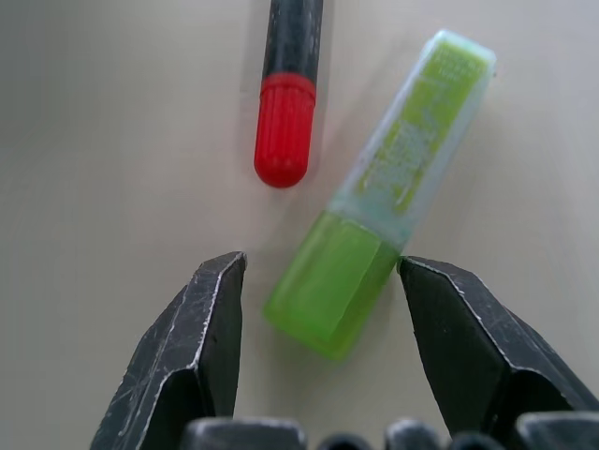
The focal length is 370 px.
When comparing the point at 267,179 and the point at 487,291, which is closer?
the point at 487,291

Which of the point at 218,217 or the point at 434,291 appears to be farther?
the point at 218,217

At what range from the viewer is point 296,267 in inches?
3.84

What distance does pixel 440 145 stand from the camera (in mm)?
102

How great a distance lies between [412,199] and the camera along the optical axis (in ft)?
0.328

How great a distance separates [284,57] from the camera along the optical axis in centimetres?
11.0

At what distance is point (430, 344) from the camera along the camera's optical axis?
80 millimetres

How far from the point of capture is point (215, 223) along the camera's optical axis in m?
0.113

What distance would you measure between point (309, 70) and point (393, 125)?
1.21 inches

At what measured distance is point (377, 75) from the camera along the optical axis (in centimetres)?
12.5

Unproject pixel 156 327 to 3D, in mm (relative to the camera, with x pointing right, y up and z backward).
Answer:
(-24, -18, -65)

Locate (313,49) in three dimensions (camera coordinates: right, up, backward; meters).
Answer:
(0.006, 0.054, -0.114)

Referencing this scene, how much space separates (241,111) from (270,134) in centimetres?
2.3

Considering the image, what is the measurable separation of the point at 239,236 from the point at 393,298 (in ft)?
0.161

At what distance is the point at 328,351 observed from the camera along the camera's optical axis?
9.1cm

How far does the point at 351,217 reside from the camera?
0.324 feet

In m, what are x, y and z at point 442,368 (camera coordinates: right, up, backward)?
(0.030, -0.029, -0.075)

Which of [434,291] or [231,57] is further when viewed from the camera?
[231,57]

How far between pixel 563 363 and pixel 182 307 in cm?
6.5

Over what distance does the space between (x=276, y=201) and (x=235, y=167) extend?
0.057 feet
